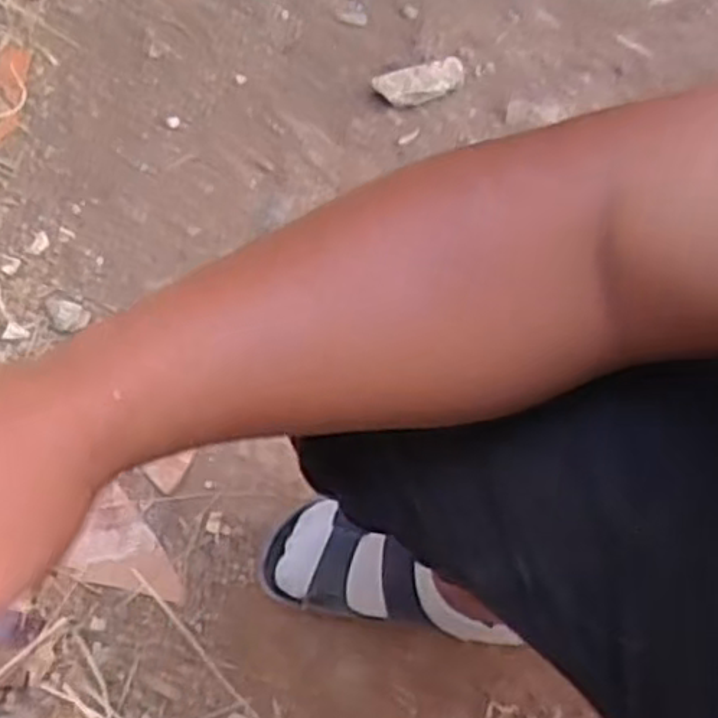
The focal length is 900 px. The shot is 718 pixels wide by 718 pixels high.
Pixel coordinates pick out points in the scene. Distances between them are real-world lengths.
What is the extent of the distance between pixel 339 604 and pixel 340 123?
1.740 feet

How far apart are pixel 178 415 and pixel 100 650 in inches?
20.87

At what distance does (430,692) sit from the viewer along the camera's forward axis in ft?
2.584

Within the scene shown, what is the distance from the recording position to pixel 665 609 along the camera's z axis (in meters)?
0.407

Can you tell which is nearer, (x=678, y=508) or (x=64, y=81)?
(x=678, y=508)

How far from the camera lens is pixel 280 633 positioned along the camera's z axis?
810mm

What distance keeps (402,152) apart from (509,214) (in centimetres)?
67.7

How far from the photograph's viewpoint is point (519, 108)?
982 mm

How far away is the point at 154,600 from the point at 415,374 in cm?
54.7

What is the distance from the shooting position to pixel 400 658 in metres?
0.795

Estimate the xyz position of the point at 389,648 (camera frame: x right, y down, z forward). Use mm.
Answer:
(26, 251, 797)

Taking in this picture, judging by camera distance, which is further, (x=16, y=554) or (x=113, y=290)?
(x=113, y=290)

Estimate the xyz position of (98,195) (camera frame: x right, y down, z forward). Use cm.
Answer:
(-29.3, -18.4, 99.9)

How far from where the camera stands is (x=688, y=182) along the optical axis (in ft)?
1.039

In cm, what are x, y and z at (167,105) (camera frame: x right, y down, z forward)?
(-22.4, -29.7, 103.8)

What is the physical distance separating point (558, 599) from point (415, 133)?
0.670 meters

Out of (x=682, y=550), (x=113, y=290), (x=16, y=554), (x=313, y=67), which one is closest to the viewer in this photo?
(x=16, y=554)

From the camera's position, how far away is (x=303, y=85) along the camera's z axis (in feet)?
3.410

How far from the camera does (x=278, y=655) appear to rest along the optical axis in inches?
31.59

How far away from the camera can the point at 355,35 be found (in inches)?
41.92

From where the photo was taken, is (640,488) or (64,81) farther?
(64,81)

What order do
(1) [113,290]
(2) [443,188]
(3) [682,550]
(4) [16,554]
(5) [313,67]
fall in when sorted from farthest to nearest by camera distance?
(5) [313,67] > (1) [113,290] > (3) [682,550] > (2) [443,188] > (4) [16,554]

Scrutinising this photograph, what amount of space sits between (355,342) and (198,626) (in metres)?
0.545
